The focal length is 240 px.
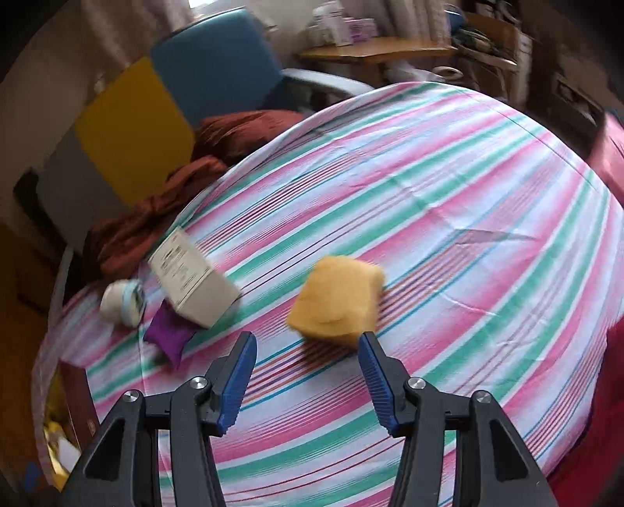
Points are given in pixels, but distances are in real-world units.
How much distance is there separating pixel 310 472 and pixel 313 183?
0.980 feet

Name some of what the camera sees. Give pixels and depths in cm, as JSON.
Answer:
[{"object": "white roll", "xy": [123, 298], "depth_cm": 23.2}, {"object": "yellow sponge", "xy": [337, 298], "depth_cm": 16.8}, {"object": "white carton", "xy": [191, 279], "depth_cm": 19.6}, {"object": "purple packet", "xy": [170, 334], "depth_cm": 20.6}]

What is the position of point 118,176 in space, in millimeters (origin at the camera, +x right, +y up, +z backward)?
(-689, 351, -627)

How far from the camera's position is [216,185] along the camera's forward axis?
326mm

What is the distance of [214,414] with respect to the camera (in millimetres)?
65

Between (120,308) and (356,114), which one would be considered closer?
(120,308)

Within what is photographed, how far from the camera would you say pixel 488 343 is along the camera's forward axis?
5.61 inches

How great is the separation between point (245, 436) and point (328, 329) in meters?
0.119

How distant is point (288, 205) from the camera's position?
0.898 ft

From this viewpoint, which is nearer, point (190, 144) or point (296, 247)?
point (296, 247)

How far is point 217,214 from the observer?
307 mm

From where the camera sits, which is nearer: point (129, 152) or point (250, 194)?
point (250, 194)

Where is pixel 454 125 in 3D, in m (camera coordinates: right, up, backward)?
(0.232, 0.231, -0.270)

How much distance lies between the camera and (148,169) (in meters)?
0.667

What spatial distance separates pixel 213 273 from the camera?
0.195m

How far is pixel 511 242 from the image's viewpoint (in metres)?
0.171

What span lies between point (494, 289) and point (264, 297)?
8.37 inches

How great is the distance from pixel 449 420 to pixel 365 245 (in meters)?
0.177
